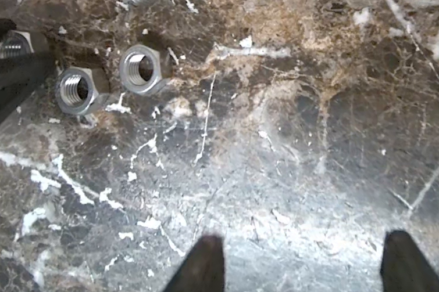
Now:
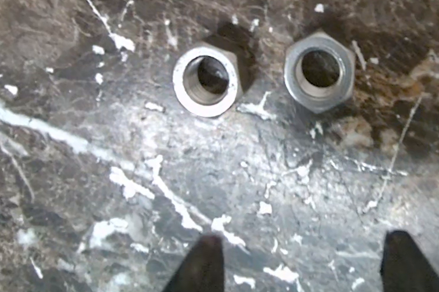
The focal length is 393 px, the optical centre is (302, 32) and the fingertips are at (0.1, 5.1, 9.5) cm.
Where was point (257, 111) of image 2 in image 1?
[118, 108]
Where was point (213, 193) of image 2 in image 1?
[97, 173]
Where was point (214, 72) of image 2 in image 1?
[85, 87]
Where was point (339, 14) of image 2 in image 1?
[157, 33]
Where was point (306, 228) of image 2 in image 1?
[160, 184]
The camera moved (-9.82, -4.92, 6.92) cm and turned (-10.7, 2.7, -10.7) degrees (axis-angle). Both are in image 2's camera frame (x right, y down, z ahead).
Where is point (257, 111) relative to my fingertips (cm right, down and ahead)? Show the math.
In image 1: (118, 108)
Lens distortion: small
Without the rotation = (118, 108) rotated by (10.7, -2.7, 10.7) degrees = (93, -2)
Shift in x = 93 - 257 = -164 px
Pixels from centre = 93 - 302 = -209 px
Depth = (focal length × move right - pixels from centre × move ahead) / shift = (393 × (-9.82) - (-209) × 6.92) / (-164) = (-3859.26 - (-1446.28)) / (-164) = -2412.98 / (-164) = 14.7 cm
Right of the camera ≈ -1.7 cm
Down from the camera ≈ 2.8 cm
Offset = (right, down, depth) - fingertips = (-1.7, 2.8, 14.7) - (0.1, 5.1, 9.5) = (-1.8, -2.3, 5.2) cm
Between the fingers? no
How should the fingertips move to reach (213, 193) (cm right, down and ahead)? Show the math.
In image 1: (97, 173)
Lens distortion: small
Without the rotation = (97, 173) rotated by (10.7, -2.7, 10.7) degrees = (66, 57)
Shift in x = 66 - 213 = -147 px
Pixels from centre = 66 - 302 = -236 px
Depth = (focal length × move right - pixels from centre × move ahead) / shift = (393 × (-9.82) - (-236) × 6.92) / (-147) = (-3859.26 - (-1633.12)) / (-147) = -2226.14 / (-147) = 15.1 cm
Right of the camera ≈ -3.5 cm
Down from the camera ≈ 5.8 cm
Offset = (right, down, depth) - fingertips = (-3.5, 5.8, 15.1) - (0.1, 5.1, 9.5) = (-3.6, 0.7, 5.6) cm
Between the fingers? no
